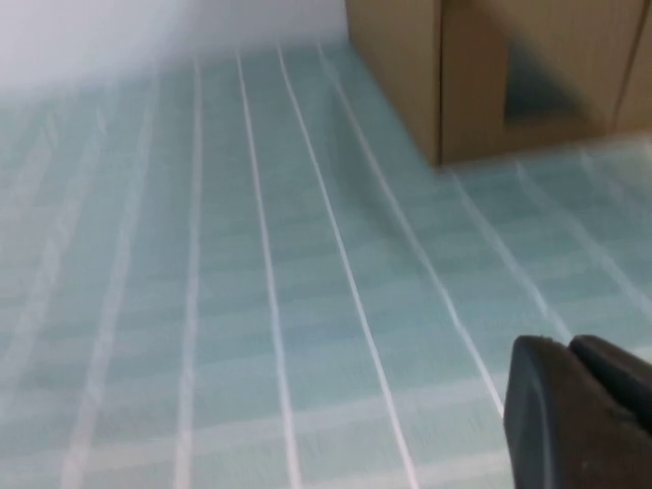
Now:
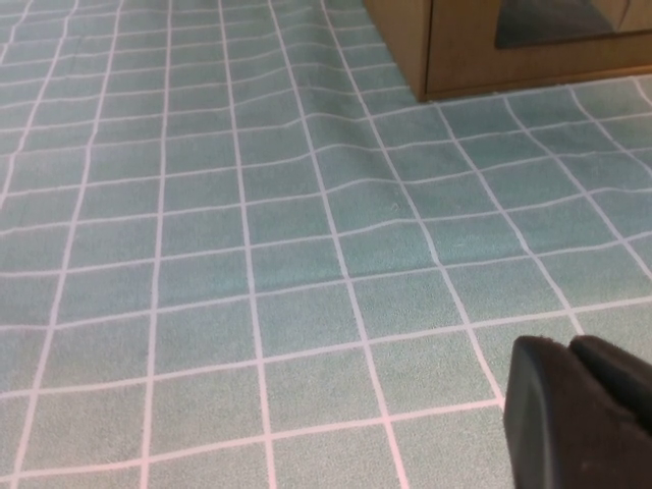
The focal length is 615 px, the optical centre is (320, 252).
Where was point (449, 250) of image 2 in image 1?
[463, 303]
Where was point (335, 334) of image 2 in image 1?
[355, 385]
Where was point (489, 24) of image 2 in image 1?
[495, 93]
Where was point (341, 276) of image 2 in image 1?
[360, 330]
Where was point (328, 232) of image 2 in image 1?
[347, 285]
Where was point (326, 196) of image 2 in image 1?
[345, 253]
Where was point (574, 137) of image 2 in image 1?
[583, 193]
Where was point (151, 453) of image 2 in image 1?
out of view
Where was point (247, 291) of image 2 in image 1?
[271, 346]
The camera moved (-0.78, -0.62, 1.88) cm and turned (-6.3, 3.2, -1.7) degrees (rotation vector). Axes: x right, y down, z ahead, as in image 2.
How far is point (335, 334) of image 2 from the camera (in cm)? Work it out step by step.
Match in image 1: (355, 385)
Lens distortion: small
With the camera's turn undone = (355, 385) rotated by (6.3, -3.2, 1.7) degrees = (317, 316)
Shift in x = 317 − 335 = -18 px
Pixels from centre = 317 − 320 = -3 px
Depth = (focal length × move right − pixels from centre × move ahead) / shift = (615 × (-0.78) − (-3) × 1.88) / (-18) = (-479.7 − (-5.64)) / (-18) = -474.06 / (-18) = 26.3 cm
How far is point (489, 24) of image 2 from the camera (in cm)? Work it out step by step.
Match in image 1: (495, 93)
Lens distortion: small
With the camera's turn undone = (495, 93) rotated by (6.3, -3.2, 1.7) degrees = (469, 26)
Shift in x = 469 − 489 = -20 px
Pixels from centre = 469 − 320 = 149 px
Depth = (focal length × move right − pixels from centre × move ahead) / shift = (615 × (-0.78) − 149 × 1.88) / (-20) = (-479.7 − 280.12) / (-20) = -759.82 / (-20) = 38.0 cm
